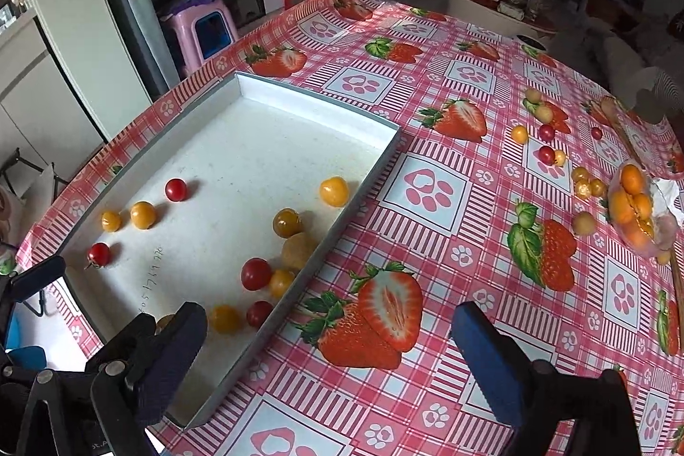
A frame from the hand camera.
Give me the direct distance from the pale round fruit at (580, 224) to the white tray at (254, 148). Approximately 13in
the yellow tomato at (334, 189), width Approximately 1in
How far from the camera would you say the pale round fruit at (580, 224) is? Approximately 8in
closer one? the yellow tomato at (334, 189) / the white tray The yellow tomato
